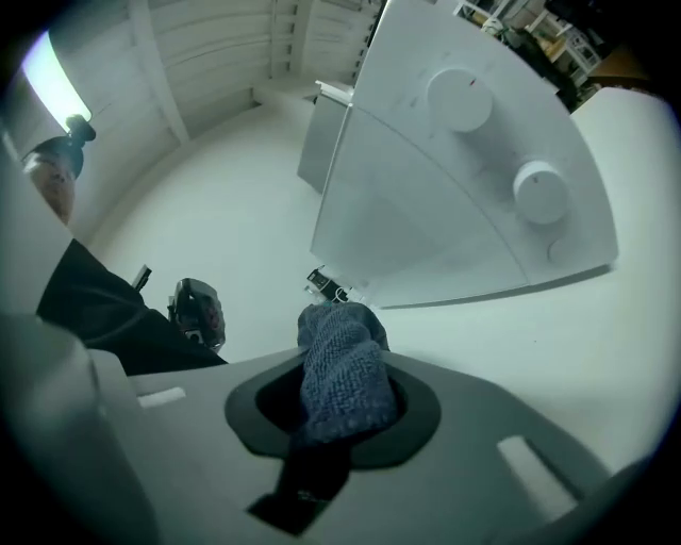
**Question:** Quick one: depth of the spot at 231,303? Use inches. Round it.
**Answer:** Roughly 31 inches.

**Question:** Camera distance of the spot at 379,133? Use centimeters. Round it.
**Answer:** It's about 11 centimeters away.

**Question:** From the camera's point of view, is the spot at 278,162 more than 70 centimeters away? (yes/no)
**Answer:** yes

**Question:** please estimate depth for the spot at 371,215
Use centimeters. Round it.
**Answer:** I'd estimate 19 centimeters.

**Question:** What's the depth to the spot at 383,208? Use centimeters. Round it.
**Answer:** Looks like 17 centimeters.

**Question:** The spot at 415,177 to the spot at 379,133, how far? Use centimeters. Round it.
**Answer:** It comes to 5 centimeters.

